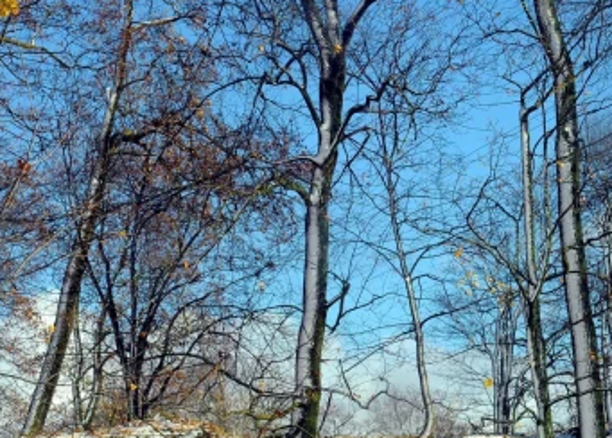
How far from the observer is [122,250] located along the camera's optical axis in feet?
64.2

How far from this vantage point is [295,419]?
35.8 ft

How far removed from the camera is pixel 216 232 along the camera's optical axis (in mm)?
10832

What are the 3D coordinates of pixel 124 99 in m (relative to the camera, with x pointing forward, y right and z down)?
(18.43, -3.45, -2.26)

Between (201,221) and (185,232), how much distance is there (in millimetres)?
5845

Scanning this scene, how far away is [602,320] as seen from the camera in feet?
76.4

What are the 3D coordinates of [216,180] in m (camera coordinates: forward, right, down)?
(11.32, -1.05, -0.45)

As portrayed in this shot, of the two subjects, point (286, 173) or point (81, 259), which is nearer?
point (286, 173)

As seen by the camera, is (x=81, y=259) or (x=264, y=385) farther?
(x=81, y=259)

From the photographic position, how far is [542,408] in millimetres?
9735

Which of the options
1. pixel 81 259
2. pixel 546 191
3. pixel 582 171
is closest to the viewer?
pixel 546 191

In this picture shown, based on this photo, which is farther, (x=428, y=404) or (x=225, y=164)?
(x=428, y=404)

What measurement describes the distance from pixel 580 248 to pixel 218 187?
14.3 feet

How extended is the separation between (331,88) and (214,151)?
1.93 metres

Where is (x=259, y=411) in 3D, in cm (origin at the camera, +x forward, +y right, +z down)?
(1129, -56, 231)

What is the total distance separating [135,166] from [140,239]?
2193 millimetres

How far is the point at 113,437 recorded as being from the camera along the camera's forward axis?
50.1 ft

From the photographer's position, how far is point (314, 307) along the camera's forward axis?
11.3 meters

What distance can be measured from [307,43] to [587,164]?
456 cm

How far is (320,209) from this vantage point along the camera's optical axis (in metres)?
11.6

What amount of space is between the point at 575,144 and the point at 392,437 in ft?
26.4

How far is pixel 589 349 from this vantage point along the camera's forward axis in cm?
1107

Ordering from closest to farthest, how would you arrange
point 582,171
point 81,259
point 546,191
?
point 546,191, point 582,171, point 81,259
